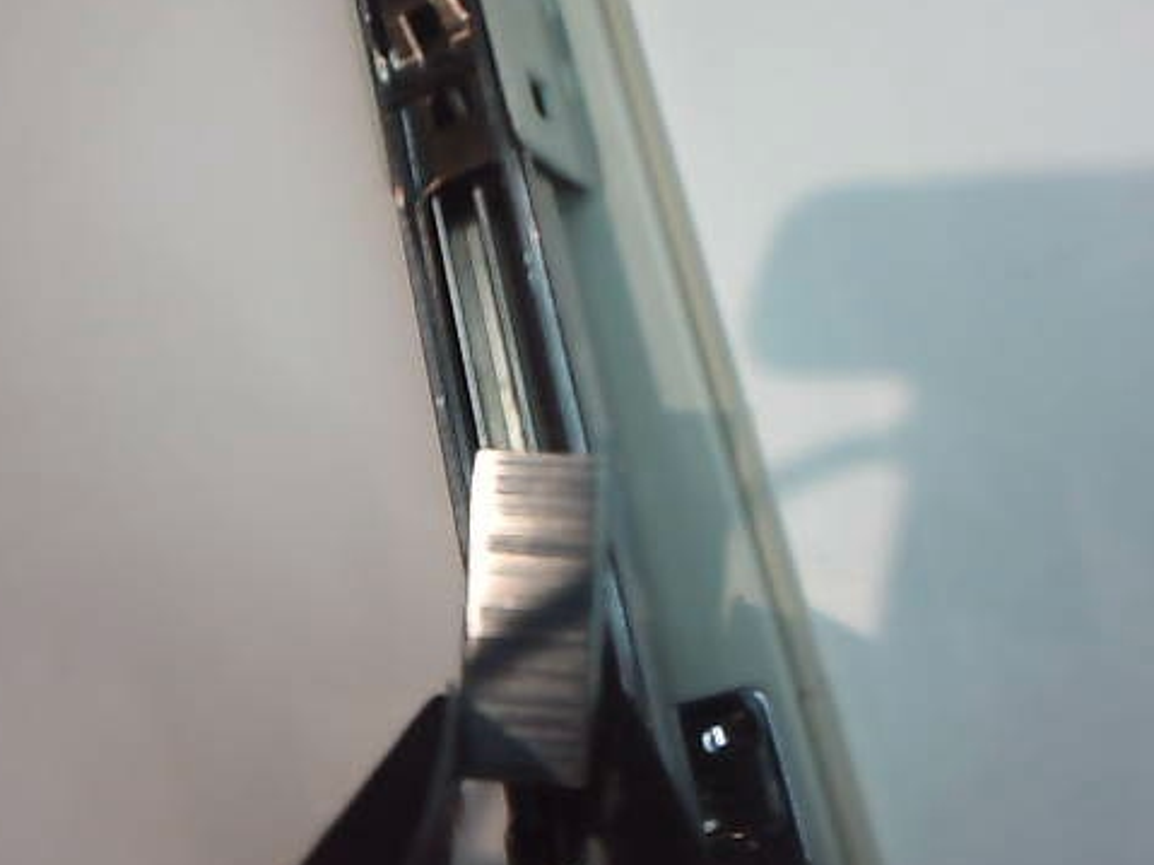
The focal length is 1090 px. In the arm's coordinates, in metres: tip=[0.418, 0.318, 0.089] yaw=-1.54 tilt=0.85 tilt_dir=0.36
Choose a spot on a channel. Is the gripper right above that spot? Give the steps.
Channel: at (495, 336)
Going straight down, the gripper lands at: (530, 721)
Offset right in the image ≈ -0.016 m
Offset up in the image ≈ 0.040 m
Image right, in the arm's axes = (cos(yaw), sin(yaw)) = (cos(-1.54), sin(-1.54)) = (0.031, -1.000)
Image up, in the arm's axes = (-sin(yaw), cos(yaw)) = (1.000, 0.031)
Move = offset right × image right + offset up × image up = -0.016 × (0.031, -1.000) + 0.040 × (1.000, 0.031) = (0.040, 0.017) m
Target = tip + move = (0.418, 0.318) + (0.040, 0.017) = (0.458, 0.335) m
Length of the move = √(0.040² + 0.017²) = 0.043 m
Lined up (within 0.02 m)? 0.043 ≥ 0.02, so no
